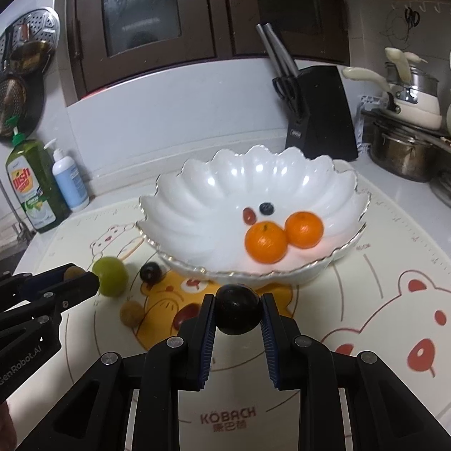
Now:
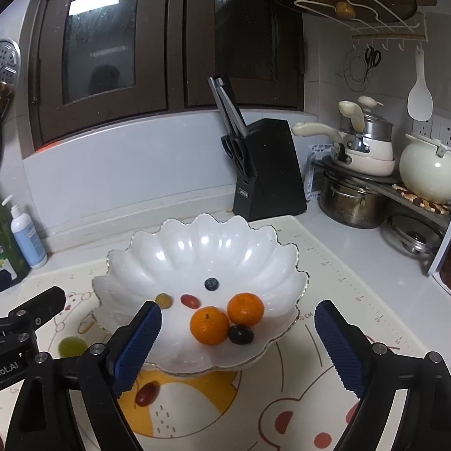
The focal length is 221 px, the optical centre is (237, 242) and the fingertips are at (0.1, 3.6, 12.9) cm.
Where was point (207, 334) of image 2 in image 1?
[265, 247]
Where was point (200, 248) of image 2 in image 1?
[254, 175]
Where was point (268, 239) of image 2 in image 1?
[326, 167]
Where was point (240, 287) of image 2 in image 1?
[298, 209]
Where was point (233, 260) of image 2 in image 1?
[289, 187]
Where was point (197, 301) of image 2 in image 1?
[254, 216]
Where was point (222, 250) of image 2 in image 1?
[277, 177]
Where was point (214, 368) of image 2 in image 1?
[273, 273]
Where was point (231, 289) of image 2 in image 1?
[288, 212]
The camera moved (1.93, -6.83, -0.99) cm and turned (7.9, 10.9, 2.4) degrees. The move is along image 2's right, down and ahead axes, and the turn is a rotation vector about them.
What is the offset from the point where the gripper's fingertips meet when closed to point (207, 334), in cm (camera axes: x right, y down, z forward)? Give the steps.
Same point in image 1: (265, 247)
Lens distortion: too large to triangulate
Depth by eye: about 23.4 cm
Right of the camera: about -3.4 cm
Down from the camera: about 10.5 cm
From the fingertips = (right, down, depth) - fingertips = (-3.4, 10.5, 23.4) - (0.1, 3.6, 12.9) = (-3.5, 6.9, 10.5) cm
If I closed now, would that point be between the fingertips? no
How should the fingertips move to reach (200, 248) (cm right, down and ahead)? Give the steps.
Same point in image 1: (254, 175)
Lens distortion: small
Without the rotation = (254, 175) rotated by (-7.9, -10.9, -2.4) degrees = (210, 207)
Disparity in y = 207 - 248 = -41 px
Pixels from centre = 207 - 242 = -35 px
Depth = (focal length * move down - pixels from centre * move ahead) / disparity = (221 * (-6.83) - (-35) * (-0.99)) / (-41) = (-1509.43 - 34.65) / (-41) = -1544.08 / (-41) = 37.7 cm
Right of the camera = (x - centre x) * depth / focal length = (200 - 237) * 37.7 / 221 = -6.3 cm
Down from the camera = (y - centre y) * depth / focal length = (248 - 242) * 37.7 / 221 = 1.0 cm
From the fingertips = (right, down, depth) - fingertips = (-6.3, 1.0, 37.7) - (0.1, 3.6, 12.9) = (-6.4, -2.6, 24.8) cm
If I closed now, would that point be between the fingertips? no
